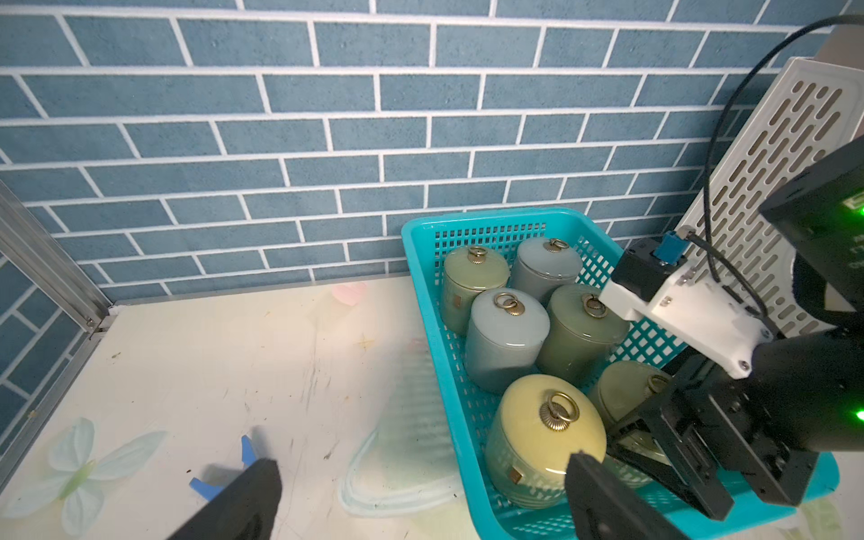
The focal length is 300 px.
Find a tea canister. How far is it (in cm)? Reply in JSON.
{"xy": [547, 424], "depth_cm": 22.6}
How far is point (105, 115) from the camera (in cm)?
32.1
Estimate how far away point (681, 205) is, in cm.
54.8
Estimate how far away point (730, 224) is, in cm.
41.3
